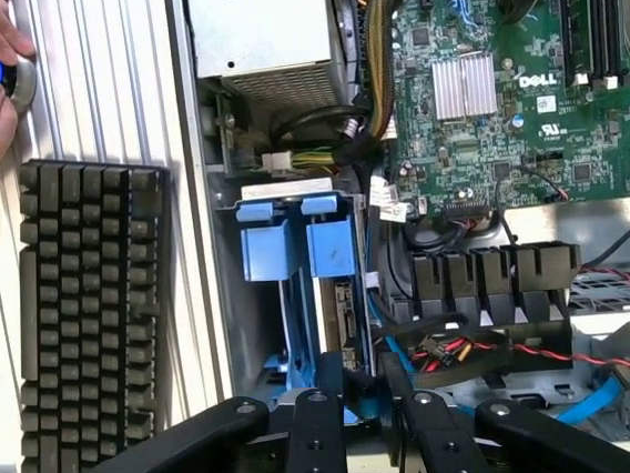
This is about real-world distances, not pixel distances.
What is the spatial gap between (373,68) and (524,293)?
0.164m

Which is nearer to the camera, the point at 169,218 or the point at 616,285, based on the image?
the point at 616,285

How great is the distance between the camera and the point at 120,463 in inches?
3.21

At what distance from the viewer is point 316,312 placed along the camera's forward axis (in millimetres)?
224

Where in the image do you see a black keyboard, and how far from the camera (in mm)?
(84, 316), 374 mm

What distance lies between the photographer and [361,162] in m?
0.323

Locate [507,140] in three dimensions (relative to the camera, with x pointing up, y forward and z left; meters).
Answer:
(0.073, 0.325, -0.146)

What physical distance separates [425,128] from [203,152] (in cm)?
19.2

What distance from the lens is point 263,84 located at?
22.1cm

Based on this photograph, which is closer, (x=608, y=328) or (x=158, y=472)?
(x=158, y=472)

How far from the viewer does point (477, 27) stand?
12.55 inches

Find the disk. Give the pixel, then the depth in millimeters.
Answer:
(343, 316), 220 millimeters

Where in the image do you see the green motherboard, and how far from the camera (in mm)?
[506, 106], 323 mm

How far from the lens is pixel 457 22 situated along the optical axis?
322 millimetres

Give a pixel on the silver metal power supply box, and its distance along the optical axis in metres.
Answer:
(262, 17), 0.196 metres

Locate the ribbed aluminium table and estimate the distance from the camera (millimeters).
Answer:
(95, 61), 385 millimeters

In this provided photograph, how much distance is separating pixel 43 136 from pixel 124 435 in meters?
0.277

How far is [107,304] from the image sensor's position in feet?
1.225

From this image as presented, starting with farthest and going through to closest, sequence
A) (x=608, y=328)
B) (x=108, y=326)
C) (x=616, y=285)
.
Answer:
(x=108, y=326)
(x=616, y=285)
(x=608, y=328)

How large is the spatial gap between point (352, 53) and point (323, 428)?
31.9cm

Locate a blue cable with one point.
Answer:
(595, 405)

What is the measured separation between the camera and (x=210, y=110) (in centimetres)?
21.7

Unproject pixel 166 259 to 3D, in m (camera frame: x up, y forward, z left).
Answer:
(-0.020, 0.383, 0.129)
